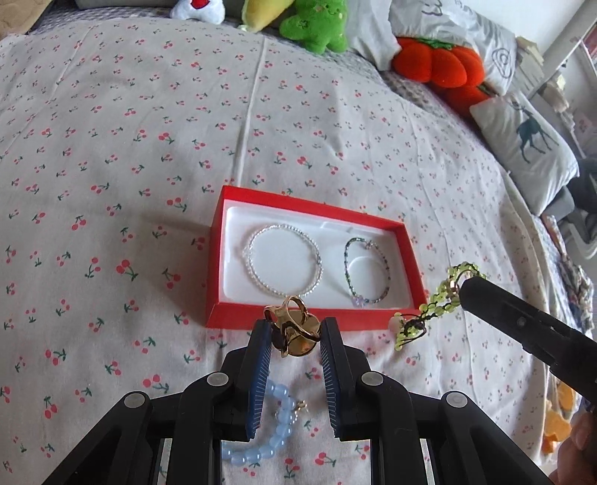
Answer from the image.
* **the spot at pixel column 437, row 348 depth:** 0.27 metres
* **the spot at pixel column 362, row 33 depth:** 0.55 metres
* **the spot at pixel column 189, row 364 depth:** 0.17 metres
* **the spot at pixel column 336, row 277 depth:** 0.23 metres
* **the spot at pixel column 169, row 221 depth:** 0.22 metres
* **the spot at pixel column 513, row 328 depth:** 0.10 metres
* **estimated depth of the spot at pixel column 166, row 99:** 0.28 metres
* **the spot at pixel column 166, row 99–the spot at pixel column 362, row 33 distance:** 0.58 metres
